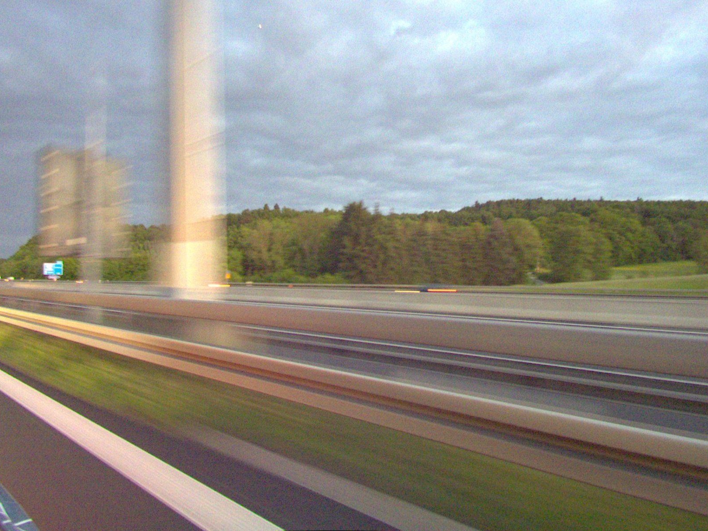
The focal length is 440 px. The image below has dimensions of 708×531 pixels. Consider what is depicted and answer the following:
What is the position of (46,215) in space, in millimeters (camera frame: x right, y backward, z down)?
(-6988, -9752, -1093)

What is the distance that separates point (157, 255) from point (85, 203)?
4.04 meters

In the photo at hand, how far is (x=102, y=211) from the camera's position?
423 inches

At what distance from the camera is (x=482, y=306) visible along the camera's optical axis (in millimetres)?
19029

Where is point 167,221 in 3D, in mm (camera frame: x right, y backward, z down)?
(-3332, -7743, -765)

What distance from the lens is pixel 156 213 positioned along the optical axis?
7608mm

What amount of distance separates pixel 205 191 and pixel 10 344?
524 centimetres

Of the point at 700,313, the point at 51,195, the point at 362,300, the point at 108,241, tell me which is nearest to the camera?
the point at 51,195

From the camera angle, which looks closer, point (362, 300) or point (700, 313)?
point (700, 313)

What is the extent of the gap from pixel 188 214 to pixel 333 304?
679 inches

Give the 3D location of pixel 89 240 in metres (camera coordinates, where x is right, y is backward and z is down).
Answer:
(-6.27, -10.19, -0.56)

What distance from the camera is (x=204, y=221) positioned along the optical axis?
754 centimetres

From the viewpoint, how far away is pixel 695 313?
14.6 metres

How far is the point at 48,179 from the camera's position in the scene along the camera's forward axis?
984 centimetres

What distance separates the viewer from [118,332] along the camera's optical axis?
39.3 ft

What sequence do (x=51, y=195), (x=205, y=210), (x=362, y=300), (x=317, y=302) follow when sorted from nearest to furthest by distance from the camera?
(x=205, y=210)
(x=51, y=195)
(x=362, y=300)
(x=317, y=302)

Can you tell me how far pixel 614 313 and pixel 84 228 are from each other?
55.1ft

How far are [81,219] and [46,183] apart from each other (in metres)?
1.03

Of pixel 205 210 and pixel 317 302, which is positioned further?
pixel 317 302

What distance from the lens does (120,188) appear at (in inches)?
435

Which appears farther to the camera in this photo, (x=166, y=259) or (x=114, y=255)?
(x=114, y=255)

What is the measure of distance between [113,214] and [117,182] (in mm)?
802

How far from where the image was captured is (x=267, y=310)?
8.41 m
